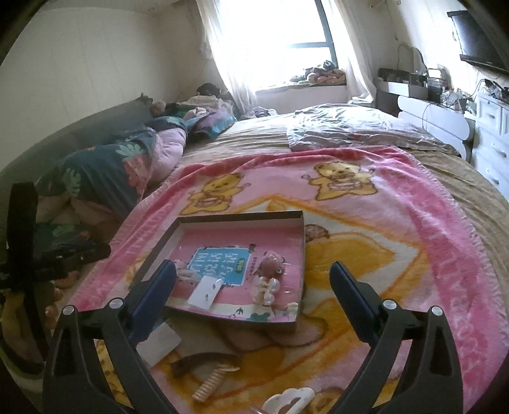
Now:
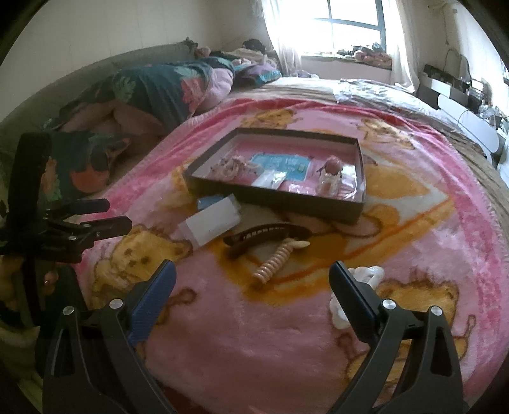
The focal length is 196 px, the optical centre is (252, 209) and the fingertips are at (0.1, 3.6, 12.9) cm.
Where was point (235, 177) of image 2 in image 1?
[175, 288]
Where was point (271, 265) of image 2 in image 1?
[206, 389]
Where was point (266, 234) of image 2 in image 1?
[201, 359]
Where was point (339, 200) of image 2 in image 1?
[270, 322]
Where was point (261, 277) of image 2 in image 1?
[199, 399]
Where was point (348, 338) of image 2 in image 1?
out of view
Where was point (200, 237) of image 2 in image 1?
[149, 360]
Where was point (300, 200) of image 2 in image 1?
[232, 322]
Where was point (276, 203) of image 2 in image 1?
[213, 321]
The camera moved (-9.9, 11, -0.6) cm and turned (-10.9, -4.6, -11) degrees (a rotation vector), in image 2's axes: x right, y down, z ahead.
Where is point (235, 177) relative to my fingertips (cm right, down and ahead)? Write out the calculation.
Same point in image 1: (175, 288)
Lens distortion: too large to triangulate
Depth by eye ≈ 31.8 cm
Right of the camera = (x - centre x) · depth / focal length = (235 - 252) · 31.8 / 196 = -2.8 cm
Down from the camera = (y - centre y) · depth / focal length = (177 - 209) · 31.8 / 196 = -5.2 cm
Offset = (right, down, depth) - fingertips = (-2.8, -5.2, 31.8) - (0.1, 3.6, 12.9) = (-2.9, -8.8, 18.9) cm
Would closing now pinch that exact spot? no
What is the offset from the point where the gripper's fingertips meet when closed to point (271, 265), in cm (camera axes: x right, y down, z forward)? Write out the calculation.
Same point in image 1: (206, 389)
Lens distortion: too large to triangulate
Depth by eye ≈ 20.6 cm
Right of the camera ≈ 2.0 cm
Down from the camera ≈ 6.1 cm
Offset = (right, down, depth) - fingertips = (2.0, 6.1, 20.6) - (0.1, 3.6, 12.9) = (1.9, 2.5, 7.7) cm
Would closing now pinch that exact spot? no
